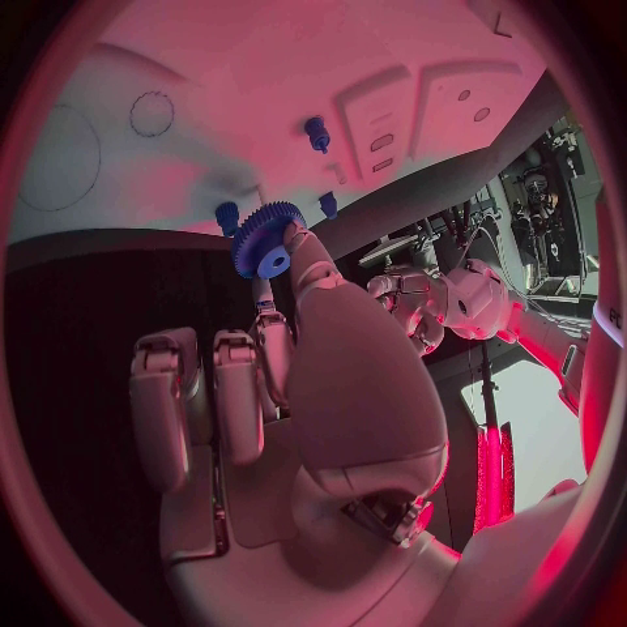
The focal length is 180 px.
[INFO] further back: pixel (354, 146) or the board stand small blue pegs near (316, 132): Pixel (354, 146)
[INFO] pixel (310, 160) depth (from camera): 133 millimetres
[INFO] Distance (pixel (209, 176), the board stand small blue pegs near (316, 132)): 81 millimetres
